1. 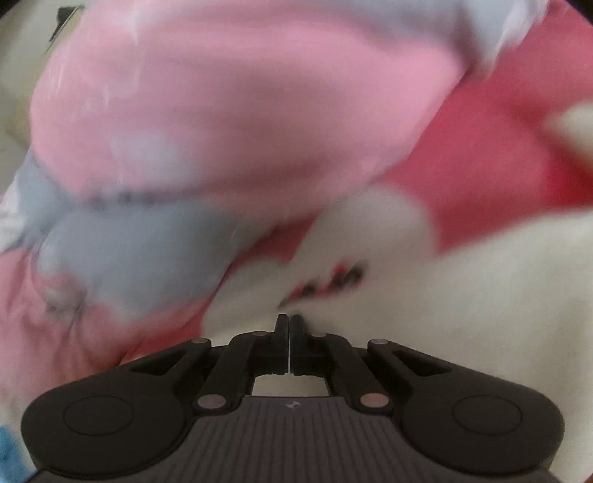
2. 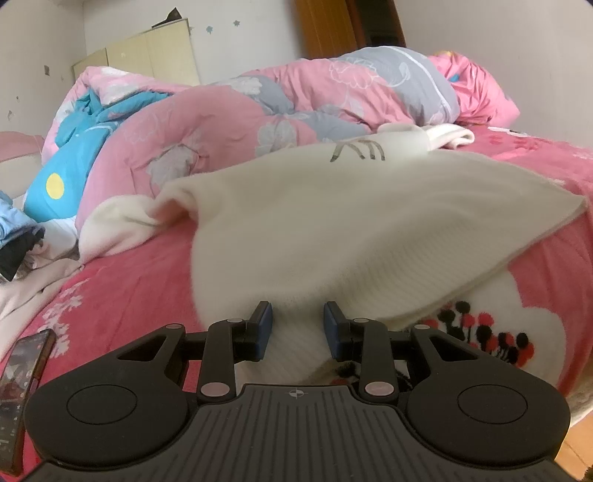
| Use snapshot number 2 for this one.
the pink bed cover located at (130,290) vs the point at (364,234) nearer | the point at (364,234) |
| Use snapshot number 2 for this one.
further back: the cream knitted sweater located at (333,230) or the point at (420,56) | the point at (420,56) |
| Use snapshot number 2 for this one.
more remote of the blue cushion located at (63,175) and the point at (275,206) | the blue cushion located at (63,175) |
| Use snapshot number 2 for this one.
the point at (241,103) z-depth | 0.480m |
